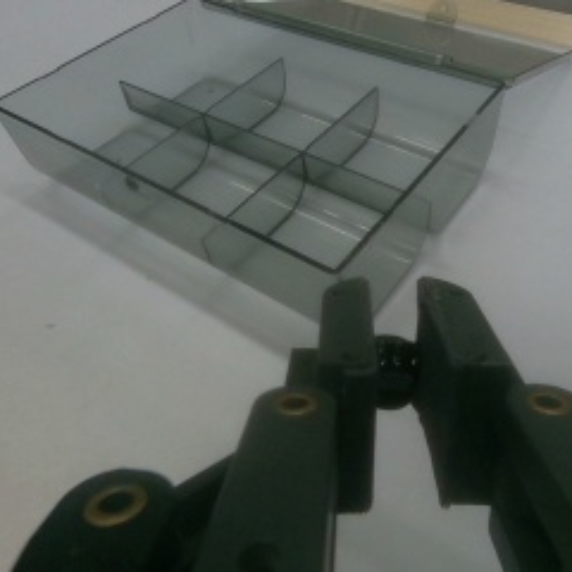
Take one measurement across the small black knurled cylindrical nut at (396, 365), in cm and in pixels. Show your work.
Physical size ~ 1.3 cm
Endpoints: (396, 337), (396, 408)
Apparent size = 408 - 337 = 71 px
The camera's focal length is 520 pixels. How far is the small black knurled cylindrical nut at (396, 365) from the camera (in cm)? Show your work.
Depth = focal length * physical size / apparent size = 520 * 1.3 / 71 = 9.5 cm
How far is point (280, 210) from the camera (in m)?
0.230
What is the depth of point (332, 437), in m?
0.063
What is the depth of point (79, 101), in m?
0.250
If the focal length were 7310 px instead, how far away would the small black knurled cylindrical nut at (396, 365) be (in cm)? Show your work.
Depth = focal length * physical size / apparent size = 7310 * 1.3 / 71 = 133.8 cm
